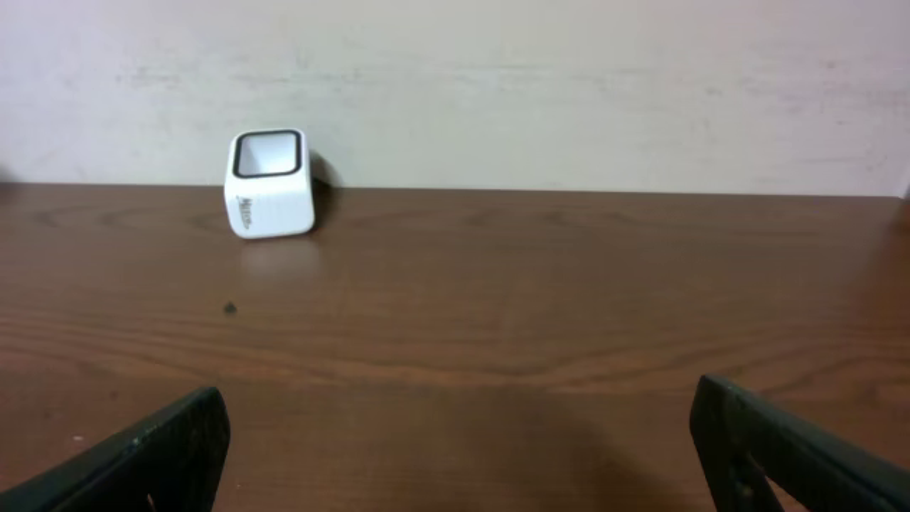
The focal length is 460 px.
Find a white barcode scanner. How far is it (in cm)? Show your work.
Position in the image: (266, 179)
Opposite edges: (225, 187), (309, 179)
Apparent size = √((309 − 225)² + (187 − 179)²) = 84 px
Actual size ≈ 8.4 cm
Depth = focal length × actual size ÷ apparent size = 460 × 8.4 ÷ 84 = 46.0 cm
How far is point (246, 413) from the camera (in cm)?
30.0
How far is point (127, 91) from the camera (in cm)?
56.5
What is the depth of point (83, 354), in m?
0.35
